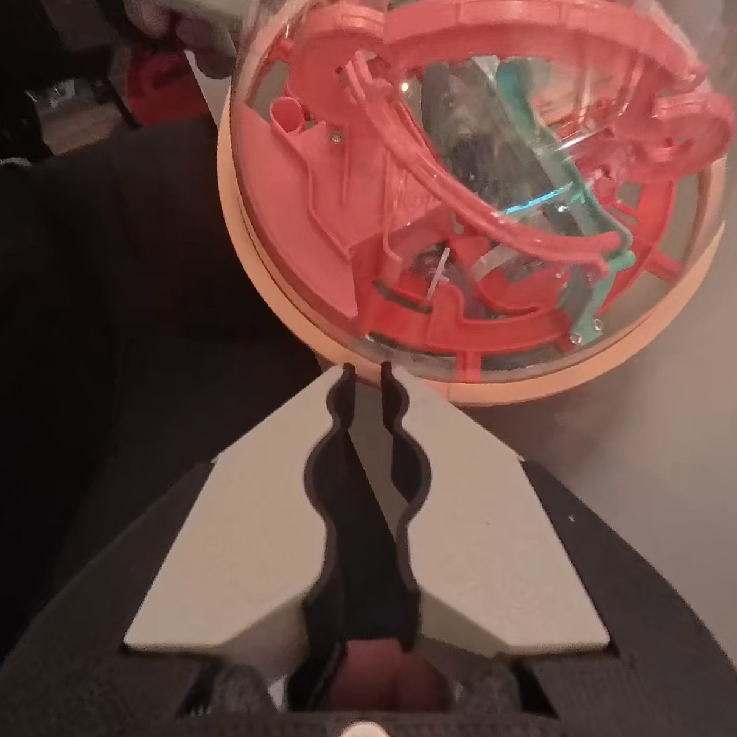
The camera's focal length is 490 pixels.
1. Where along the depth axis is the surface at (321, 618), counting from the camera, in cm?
6.9cm.
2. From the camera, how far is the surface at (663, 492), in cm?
17.3cm.
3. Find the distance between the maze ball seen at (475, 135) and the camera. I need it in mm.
117mm.
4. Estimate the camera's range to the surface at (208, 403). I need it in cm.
26.1cm.
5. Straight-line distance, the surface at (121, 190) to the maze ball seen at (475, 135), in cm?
34.5cm.
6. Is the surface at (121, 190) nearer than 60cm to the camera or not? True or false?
True.
